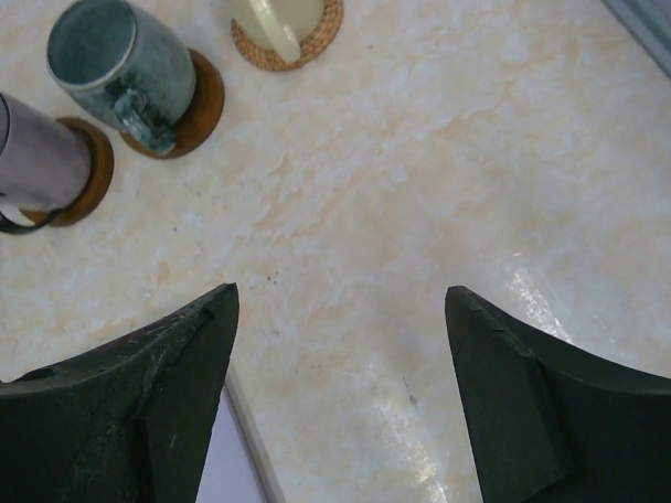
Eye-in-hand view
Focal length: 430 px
Does the TCP fall short of the white cup after 0.1 metres along its heading? Write 1 for yes and 0 for no.
1
how far do I still have to push forward to be even with the tan woven coaster at (263,59)
Tell me briefly.
Approx. 0.298 metres.
So is the tan woven coaster at (263,59) left of the fingers, or right of them? Tell me briefly.
Should be left.
